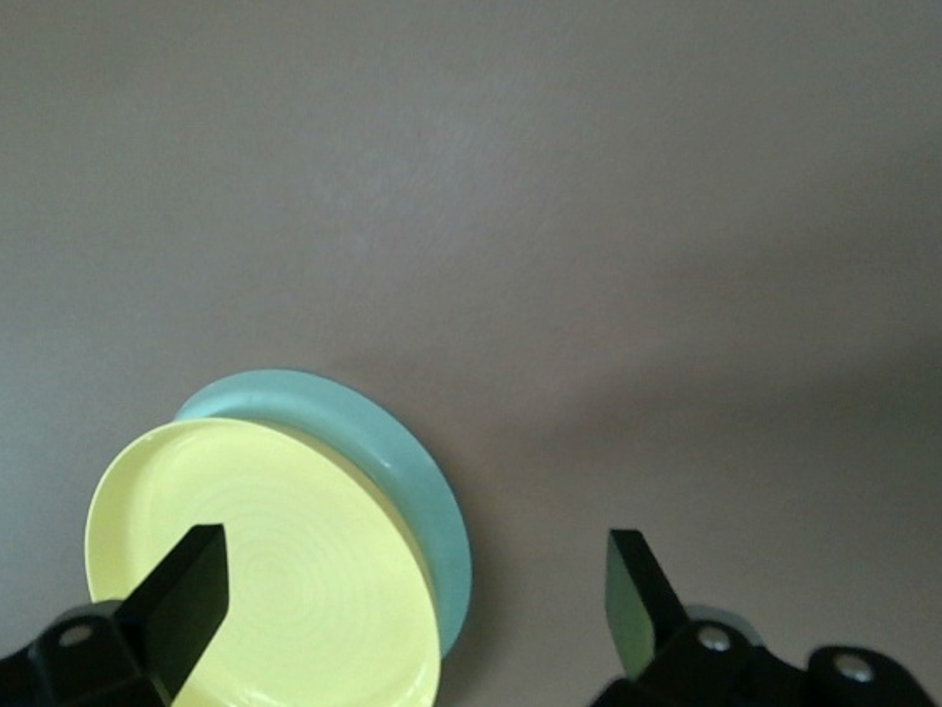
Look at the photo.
<question>For alignment with the yellow plate at pixel x=288, y=572, how much vertical motion in the tool frame does the gripper need?</question>
<answer>Down: 3.2 inches.</answer>
<question>Are my finger tips less than 2 inches off from the green plate at pixel x=423, y=482?</question>
<answer>Nope.</answer>
<question>Tell me the along-axis distance from the gripper's tips to the yellow plate at pixel x=288, y=572.</question>
<answer>Roughly 5.2 inches.</answer>
<question>Is the yellow plate at pixel x=288, y=572 left or right of the robot hand?</question>
<answer>Left.</answer>
